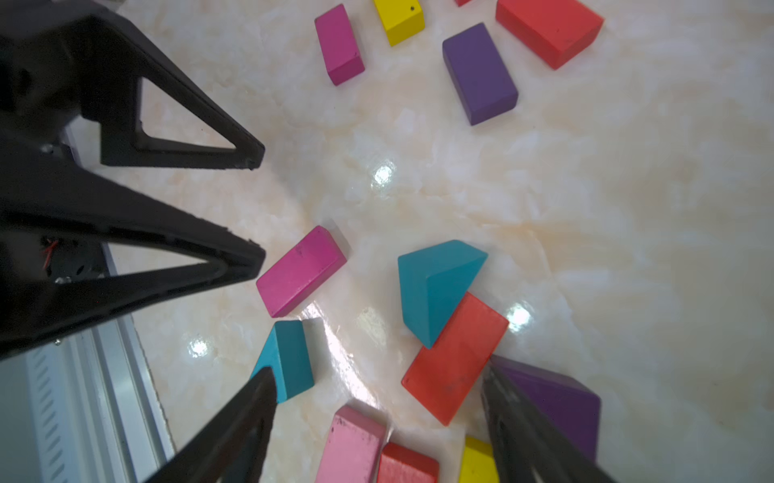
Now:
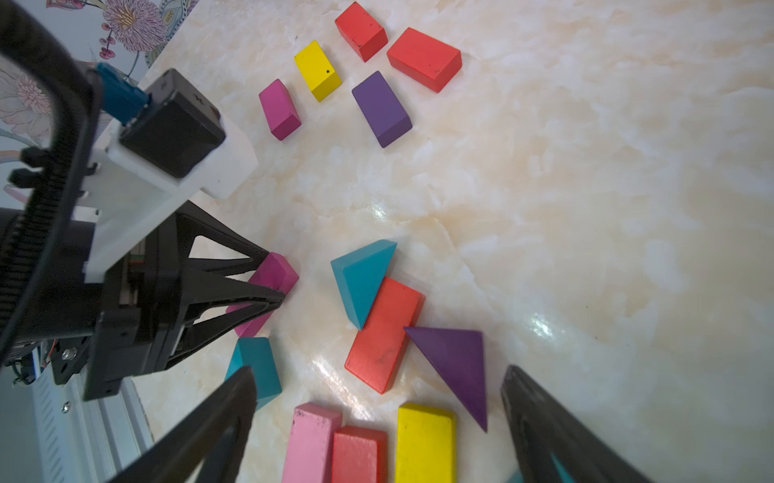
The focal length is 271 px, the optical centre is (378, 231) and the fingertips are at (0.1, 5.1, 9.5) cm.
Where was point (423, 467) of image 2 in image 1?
out of view
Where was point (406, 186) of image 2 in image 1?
[497, 182]
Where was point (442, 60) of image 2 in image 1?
[577, 27]
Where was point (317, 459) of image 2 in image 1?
[358, 476]
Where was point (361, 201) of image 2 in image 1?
[435, 186]
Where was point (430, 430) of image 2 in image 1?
out of view
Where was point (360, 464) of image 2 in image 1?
out of view
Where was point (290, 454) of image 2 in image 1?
[325, 463]
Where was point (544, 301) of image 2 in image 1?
[658, 363]
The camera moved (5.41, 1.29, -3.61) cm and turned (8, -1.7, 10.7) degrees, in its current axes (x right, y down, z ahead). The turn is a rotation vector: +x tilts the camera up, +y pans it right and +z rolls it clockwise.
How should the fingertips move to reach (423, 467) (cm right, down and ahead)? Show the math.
Same point in image 1: out of view, so can't triangulate
Depth ~ 13.8 cm
Right of the camera ~ 2.3 cm
Down from the camera ~ 11.2 cm
Offset = (right, down, depth) - fingertips = (2.3, 11.2, 13.8) - (0.1, 5.1, 9.5) = (2.2, 6.1, 4.3) cm
Between the fingers? no
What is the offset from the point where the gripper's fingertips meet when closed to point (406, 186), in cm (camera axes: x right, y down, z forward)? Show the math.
Same point in image 1: (497, 182)
Lens distortion: small
With the camera's turn undone = (497, 182) rotated by (-8, 1.7, -10.7) degrees = (496, 198)
Disparity in x = 496 - 406 = 90 px
Pixels from centre = 496 - 378 = 118 px
Depth = (focal length * move right - pixels from centre * move ahead) / disparity = (271 * 5.41 - 118 * (-3.61)) / 90 = (1466.11 - (-425.98)) / 90 = 1892.09 / 90 = 21.0 cm
Right of the camera ~ 2.2 cm
Down from the camera ~ -3.3 cm
Offset = (right, down, depth) - fingertips = (2.2, -3.3, 21.0) - (0.1, 5.1, 9.5) = (2.1, -8.4, 11.5) cm
Between the fingers? no
